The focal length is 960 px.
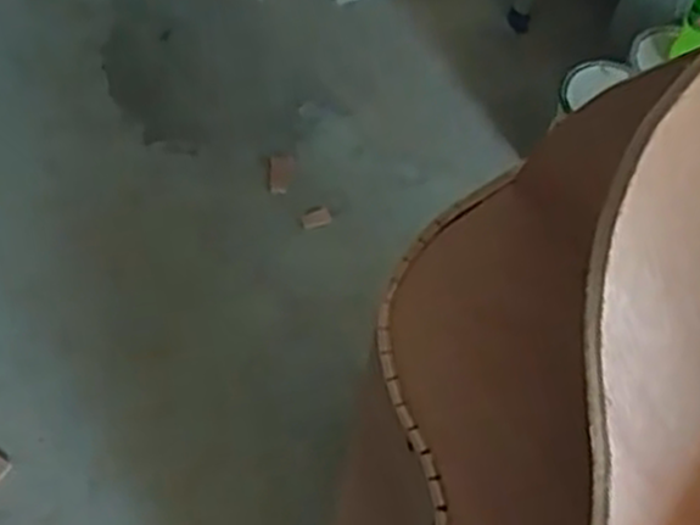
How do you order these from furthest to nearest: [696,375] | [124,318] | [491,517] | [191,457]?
[124,318] → [191,457] → [491,517] → [696,375]

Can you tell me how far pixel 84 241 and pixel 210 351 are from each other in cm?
36.8

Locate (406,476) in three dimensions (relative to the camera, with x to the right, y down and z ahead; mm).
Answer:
(76, 310, 1395)

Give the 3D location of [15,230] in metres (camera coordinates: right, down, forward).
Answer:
(-0.609, -0.056, 1.703)

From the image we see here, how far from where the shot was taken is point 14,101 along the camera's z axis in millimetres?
1789

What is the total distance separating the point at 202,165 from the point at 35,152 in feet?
1.052

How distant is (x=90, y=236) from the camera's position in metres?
1.733

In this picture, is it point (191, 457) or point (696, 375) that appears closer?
point (696, 375)

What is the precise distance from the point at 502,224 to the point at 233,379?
33.26 inches

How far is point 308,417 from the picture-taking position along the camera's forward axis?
4.750 ft

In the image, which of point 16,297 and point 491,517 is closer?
point 491,517

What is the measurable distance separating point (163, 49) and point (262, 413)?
767 mm

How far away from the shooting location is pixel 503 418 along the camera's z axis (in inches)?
29.01

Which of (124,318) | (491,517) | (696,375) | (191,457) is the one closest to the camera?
(696,375)

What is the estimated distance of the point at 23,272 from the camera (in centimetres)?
166.8

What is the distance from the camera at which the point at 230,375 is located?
150.7cm

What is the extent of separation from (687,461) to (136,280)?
1331mm

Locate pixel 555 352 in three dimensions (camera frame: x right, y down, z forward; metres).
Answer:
(0.151, 0.068, 0.728)

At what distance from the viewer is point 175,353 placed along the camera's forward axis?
1548 millimetres

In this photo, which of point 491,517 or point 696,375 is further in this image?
point 491,517

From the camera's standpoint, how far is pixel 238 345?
1.544 m

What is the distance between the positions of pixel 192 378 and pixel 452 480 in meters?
0.841

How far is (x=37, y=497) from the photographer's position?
139.5cm
